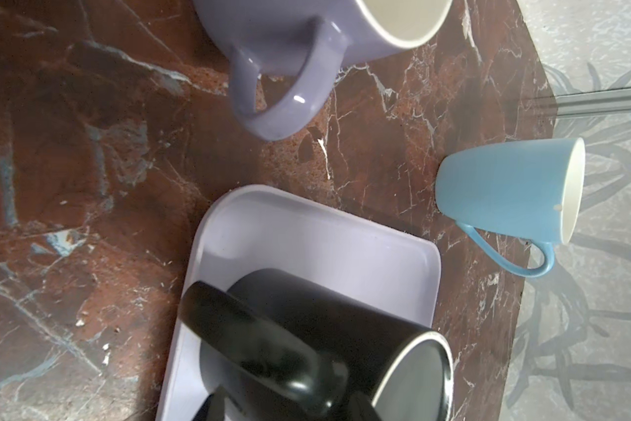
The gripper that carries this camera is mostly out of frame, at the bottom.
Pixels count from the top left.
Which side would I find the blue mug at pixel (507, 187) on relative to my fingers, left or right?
right

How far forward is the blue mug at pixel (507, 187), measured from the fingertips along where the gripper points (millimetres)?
198 millimetres

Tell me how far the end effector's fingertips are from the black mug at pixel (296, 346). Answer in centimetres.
1.7 centimetres

